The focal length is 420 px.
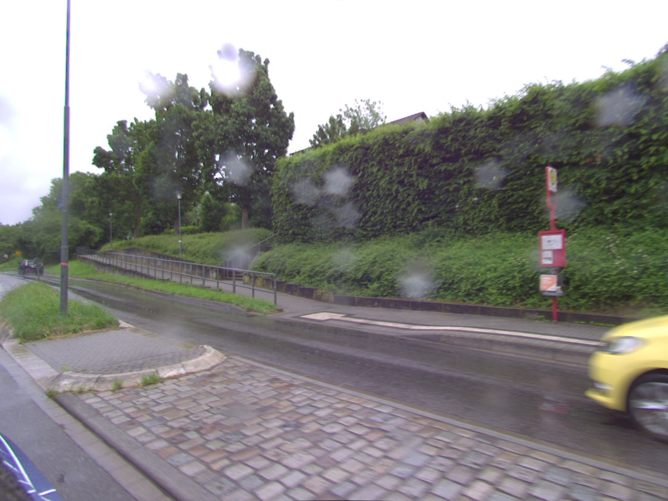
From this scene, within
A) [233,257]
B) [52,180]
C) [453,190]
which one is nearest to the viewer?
[453,190]

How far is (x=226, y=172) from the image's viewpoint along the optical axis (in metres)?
26.8

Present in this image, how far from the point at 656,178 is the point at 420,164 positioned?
665cm

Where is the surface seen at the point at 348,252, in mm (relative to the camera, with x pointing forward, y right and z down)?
(15363, 550, 70)

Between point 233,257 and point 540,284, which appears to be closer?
point 540,284

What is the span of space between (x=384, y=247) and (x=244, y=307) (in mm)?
4946

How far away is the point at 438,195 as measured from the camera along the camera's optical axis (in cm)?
1389

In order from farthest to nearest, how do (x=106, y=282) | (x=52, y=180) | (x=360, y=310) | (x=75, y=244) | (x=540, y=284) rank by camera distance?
(x=52, y=180) → (x=75, y=244) → (x=106, y=282) → (x=360, y=310) → (x=540, y=284)

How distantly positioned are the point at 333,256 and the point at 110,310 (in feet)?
23.7

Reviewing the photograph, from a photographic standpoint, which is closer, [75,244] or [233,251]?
[233,251]

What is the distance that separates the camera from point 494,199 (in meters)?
12.3

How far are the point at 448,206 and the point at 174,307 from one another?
37.3 ft

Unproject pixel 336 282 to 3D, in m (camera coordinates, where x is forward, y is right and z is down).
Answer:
(14.36, 0.09, 1.06)

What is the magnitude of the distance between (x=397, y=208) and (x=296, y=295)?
472cm

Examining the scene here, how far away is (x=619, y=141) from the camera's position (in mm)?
10020

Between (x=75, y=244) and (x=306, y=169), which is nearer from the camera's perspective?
(x=306, y=169)

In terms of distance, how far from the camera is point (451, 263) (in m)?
11.2

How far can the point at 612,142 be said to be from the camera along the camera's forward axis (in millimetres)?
10194

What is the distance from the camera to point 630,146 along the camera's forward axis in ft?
32.1

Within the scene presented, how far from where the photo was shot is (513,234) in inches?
469

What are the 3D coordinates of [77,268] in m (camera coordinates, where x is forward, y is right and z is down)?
(40.32, -24.43, 1.69)

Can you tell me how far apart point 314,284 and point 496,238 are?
6350 mm

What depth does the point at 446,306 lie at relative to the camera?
10611 millimetres
